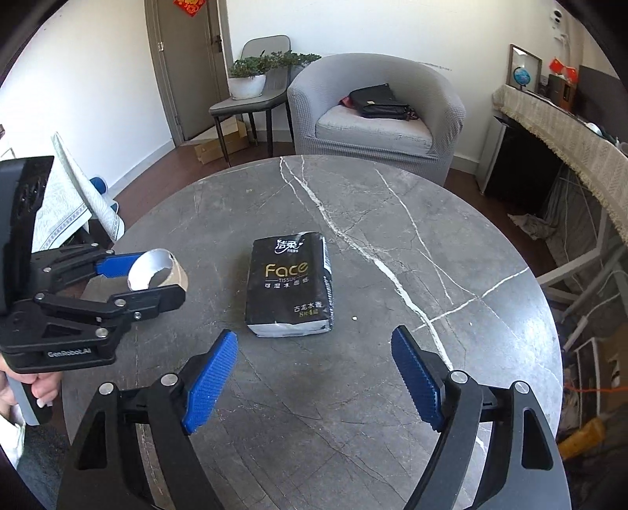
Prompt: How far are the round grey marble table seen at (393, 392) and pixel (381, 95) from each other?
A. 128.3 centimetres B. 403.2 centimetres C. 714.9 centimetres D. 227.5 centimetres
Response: A.

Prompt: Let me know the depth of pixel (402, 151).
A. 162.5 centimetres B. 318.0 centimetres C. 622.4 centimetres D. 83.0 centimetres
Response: D.

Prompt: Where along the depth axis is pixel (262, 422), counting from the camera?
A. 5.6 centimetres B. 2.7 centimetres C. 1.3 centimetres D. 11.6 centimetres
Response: D.

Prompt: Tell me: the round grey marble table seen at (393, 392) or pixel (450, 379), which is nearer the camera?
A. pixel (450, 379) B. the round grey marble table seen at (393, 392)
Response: A.

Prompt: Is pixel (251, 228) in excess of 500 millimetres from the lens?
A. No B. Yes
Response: A.

